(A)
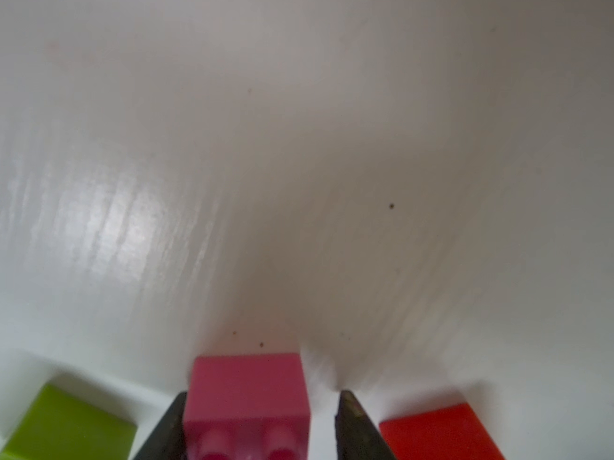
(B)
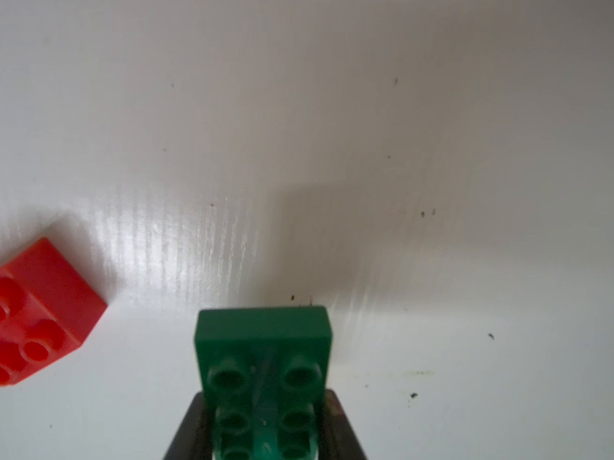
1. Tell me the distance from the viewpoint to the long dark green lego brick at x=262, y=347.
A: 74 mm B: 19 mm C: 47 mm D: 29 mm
A
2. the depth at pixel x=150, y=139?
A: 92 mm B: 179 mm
A
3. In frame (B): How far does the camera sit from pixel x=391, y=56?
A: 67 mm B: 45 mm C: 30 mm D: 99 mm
D
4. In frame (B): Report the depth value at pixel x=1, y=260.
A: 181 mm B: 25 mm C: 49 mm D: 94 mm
D
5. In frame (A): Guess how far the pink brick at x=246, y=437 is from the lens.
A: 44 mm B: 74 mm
B
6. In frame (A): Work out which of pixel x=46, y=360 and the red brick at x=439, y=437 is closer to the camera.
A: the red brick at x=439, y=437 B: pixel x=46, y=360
B
